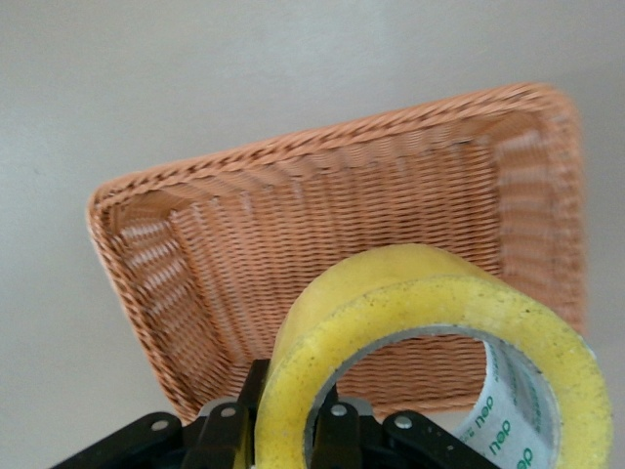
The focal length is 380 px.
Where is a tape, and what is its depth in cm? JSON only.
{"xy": [539, 415], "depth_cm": 12.7}
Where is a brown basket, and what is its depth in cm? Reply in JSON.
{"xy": [211, 241], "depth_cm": 34.1}
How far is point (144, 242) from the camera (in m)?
0.314
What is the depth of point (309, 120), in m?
0.304
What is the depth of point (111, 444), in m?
0.100
